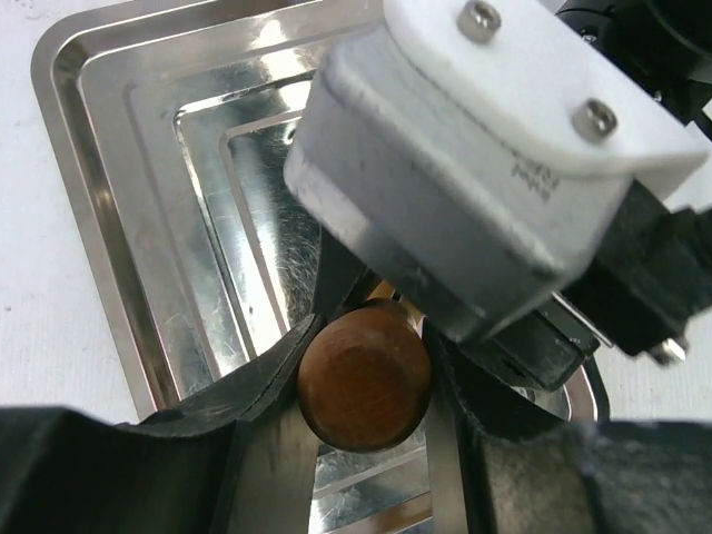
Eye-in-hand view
Is pixel x=405, y=216 farther from the camera than pixel x=324, y=361, or is it the other way around?

Pixel x=324, y=361.

Could you work out the distance between pixel x=441, y=69 and pixel x=108, y=476? A rough figure will do.

2 inches.

Check: pixel x=108, y=476 nearer than 3 inches to camera?

Yes.

Need depth of pixel x=633, y=414 from the camera. A rough figure will do.

12 inches.

Depth reading at pixel x=326, y=180? A rough figure will do.

3 inches.

Pixel x=441, y=69 — depth? A rough figure will do.

2 inches.

how far away is pixel x=327, y=364 from the camera in this shot
A rough figure will do.

4 inches.

